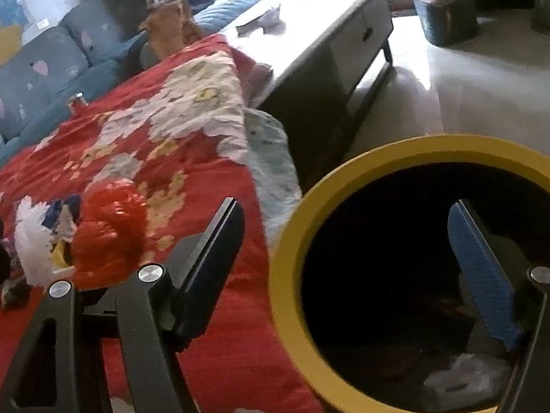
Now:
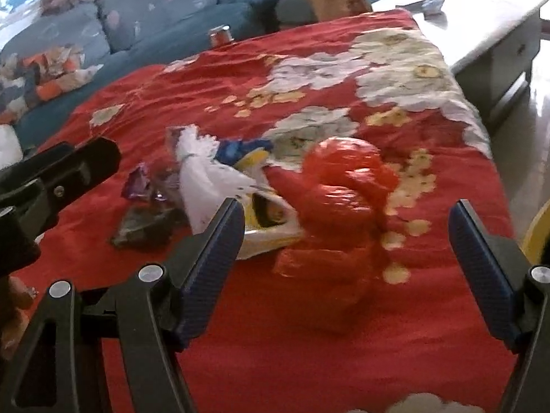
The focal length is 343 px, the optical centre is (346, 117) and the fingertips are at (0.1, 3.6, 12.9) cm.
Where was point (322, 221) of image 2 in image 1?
[80, 252]
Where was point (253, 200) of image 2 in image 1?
[62, 246]
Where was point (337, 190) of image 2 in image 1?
[91, 225]
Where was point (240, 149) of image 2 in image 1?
[57, 208]
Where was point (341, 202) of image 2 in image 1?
[91, 234]
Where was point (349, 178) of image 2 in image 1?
[102, 213]
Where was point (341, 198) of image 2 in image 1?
[91, 231]
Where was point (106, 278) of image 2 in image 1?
[0, 336]
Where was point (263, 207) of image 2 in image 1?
[71, 251]
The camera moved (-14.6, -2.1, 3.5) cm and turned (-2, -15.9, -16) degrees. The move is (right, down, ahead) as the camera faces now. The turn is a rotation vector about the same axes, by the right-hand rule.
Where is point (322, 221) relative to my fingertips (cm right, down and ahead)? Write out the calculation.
Match in image 1: (80, 252)
Lens distortion: too large to triangulate
Depth ≈ 20.3 cm
Right of the camera ≈ -1.5 cm
Down from the camera ≈ 6.3 cm
From the fingertips = (right, down, depth) - fingertips = (-1.5, 6.3, 20.3) - (0.1, 3.6, 12.9) = (-1.6, 2.7, 7.4) cm
Would the fingertips close on that exact spot? no
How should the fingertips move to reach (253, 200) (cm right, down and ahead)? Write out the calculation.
Match in image 1: (62, 246)
Lens distortion: too large to triangulate
Depth ≈ 25.5 cm
Right of the camera ≈ -7.2 cm
Down from the camera ≈ 6.4 cm
From the fingertips = (right, down, depth) - fingertips = (-7.2, 6.4, 25.5) - (0.1, 3.6, 12.9) = (-7.3, 2.8, 12.6) cm
Would the fingertips close on that exact spot? no
